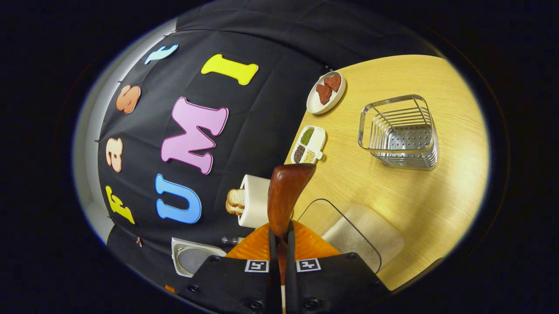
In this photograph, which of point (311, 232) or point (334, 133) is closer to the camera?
point (311, 232)

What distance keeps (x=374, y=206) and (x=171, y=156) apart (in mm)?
820

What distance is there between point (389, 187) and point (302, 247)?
19.5 cm

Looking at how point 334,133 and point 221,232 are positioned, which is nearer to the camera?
point 334,133

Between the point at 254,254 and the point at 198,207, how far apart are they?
774 mm

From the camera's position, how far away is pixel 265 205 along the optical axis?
0.398 m

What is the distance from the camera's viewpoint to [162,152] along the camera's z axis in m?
0.535

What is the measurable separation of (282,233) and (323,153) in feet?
1.081

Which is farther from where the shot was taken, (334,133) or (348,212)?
(334,133)

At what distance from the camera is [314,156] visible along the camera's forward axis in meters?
0.418

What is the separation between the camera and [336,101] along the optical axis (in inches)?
14.40

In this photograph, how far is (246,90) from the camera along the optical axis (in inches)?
23.94

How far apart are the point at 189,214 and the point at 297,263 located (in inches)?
33.34

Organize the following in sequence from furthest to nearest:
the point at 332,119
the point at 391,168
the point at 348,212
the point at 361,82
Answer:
the point at 332,119 > the point at 361,82 > the point at 348,212 > the point at 391,168

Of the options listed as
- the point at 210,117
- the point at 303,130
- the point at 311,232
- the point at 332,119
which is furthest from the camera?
the point at 210,117

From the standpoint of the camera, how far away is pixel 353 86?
31.5cm

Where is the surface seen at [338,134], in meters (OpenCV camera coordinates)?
(0.158, -0.081, 0.353)

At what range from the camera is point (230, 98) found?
595mm

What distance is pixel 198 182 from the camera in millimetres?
636

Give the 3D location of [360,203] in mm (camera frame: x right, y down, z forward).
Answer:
(156, 96, 226)

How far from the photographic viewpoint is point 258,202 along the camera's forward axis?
0.390 m

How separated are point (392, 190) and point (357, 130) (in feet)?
0.597

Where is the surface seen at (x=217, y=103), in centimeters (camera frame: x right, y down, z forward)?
(-30.7, -31.6, 58.0)
